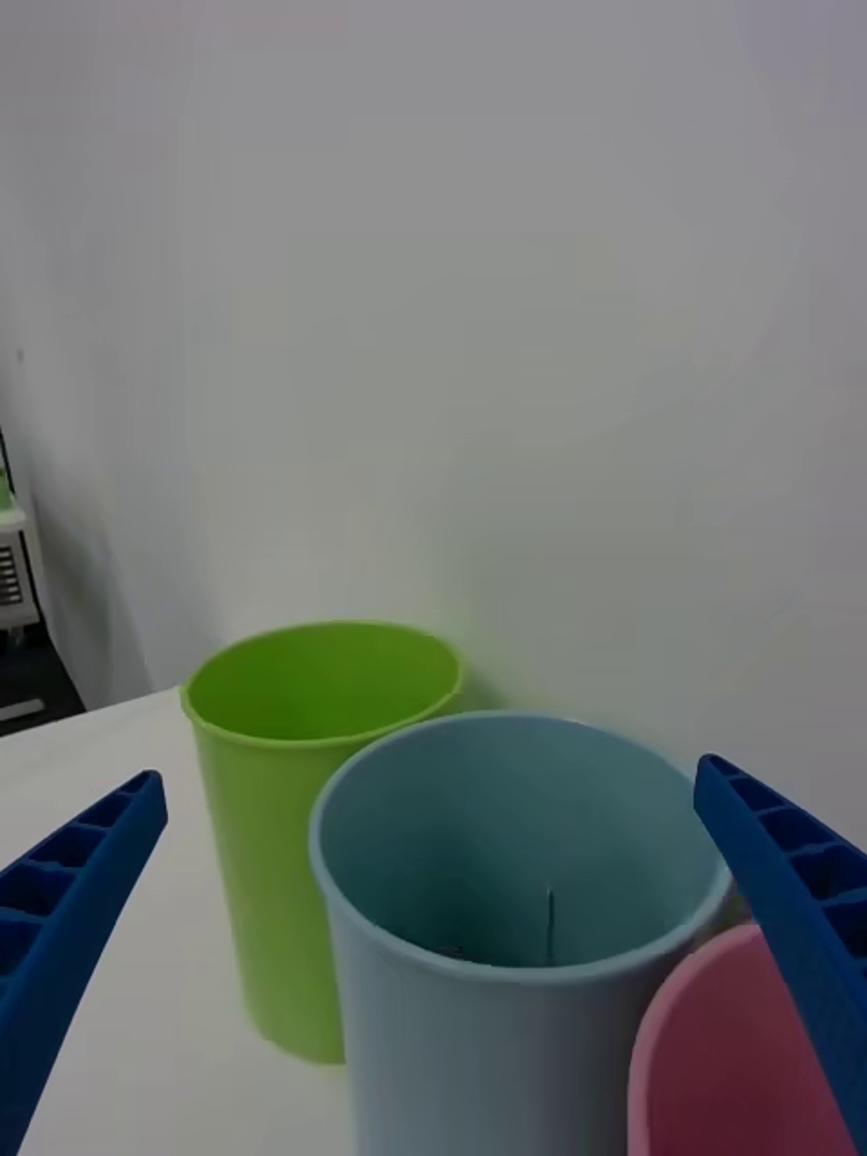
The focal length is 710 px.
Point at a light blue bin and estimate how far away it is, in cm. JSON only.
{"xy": [513, 884], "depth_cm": 38.1}
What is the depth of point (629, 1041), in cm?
22.6
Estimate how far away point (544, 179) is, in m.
0.332
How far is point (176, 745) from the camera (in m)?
0.780
